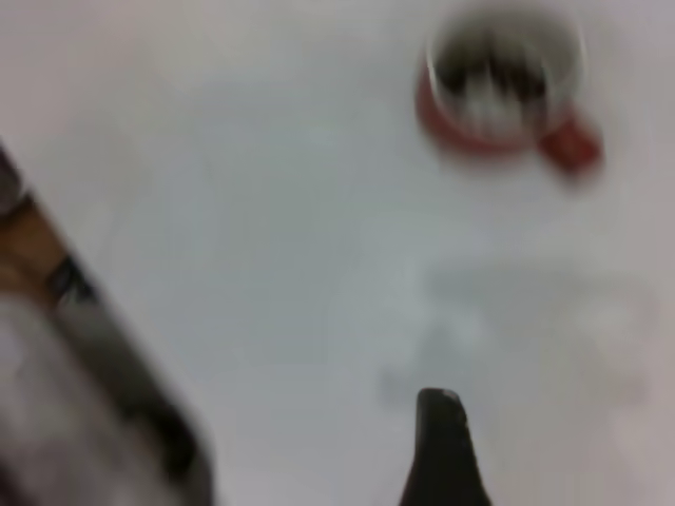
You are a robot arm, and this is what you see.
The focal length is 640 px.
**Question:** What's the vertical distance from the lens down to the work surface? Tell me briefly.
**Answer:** The camera is at 0.422 m.

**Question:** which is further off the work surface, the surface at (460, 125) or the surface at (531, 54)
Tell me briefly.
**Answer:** It's the surface at (460, 125).

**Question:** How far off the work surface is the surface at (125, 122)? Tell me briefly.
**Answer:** It's 0.000 m up.

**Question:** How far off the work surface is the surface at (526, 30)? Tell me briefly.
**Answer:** Its height is 0.045 m.

